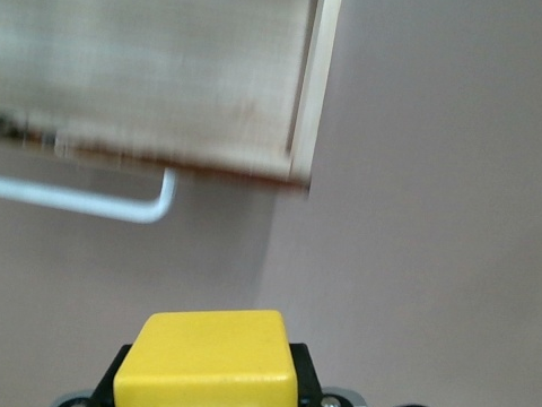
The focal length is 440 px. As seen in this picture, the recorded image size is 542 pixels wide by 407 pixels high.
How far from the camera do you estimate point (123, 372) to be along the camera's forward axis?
11.8 centimetres

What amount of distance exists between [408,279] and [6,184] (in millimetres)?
343

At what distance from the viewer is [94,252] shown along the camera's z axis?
0.404 m

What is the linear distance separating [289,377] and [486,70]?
0.393m

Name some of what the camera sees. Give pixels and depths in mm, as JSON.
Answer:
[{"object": "yellow block", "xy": [201, 384], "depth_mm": 115}, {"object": "drawer", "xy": [138, 46], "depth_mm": 291}]

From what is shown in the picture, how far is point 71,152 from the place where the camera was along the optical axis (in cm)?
24.6

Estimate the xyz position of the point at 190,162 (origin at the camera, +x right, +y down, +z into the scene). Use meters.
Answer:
(-0.046, -0.023, 0.246)

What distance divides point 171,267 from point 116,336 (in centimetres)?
8.4

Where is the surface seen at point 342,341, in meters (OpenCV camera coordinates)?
(0.067, 0.130, 0.414)

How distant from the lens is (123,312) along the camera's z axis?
40.5 centimetres

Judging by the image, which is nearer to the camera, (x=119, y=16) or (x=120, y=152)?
(x=120, y=152)

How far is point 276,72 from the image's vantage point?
0.294m

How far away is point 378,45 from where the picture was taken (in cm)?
41.1

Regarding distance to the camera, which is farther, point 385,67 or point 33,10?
point 385,67

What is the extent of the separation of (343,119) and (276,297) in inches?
7.00

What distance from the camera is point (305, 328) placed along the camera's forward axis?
412 mm

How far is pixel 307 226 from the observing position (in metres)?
0.411
